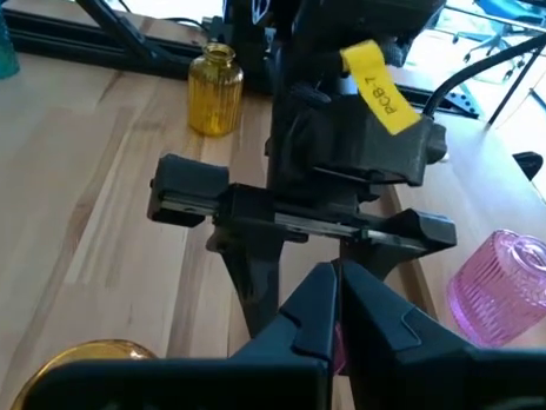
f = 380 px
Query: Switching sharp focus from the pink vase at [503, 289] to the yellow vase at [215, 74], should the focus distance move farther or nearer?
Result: farther
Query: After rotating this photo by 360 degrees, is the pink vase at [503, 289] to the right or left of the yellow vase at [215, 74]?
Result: right
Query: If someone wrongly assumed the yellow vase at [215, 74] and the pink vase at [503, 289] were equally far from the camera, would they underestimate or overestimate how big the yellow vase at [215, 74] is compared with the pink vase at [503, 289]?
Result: underestimate
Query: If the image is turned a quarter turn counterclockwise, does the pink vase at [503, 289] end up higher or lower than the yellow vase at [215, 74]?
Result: higher
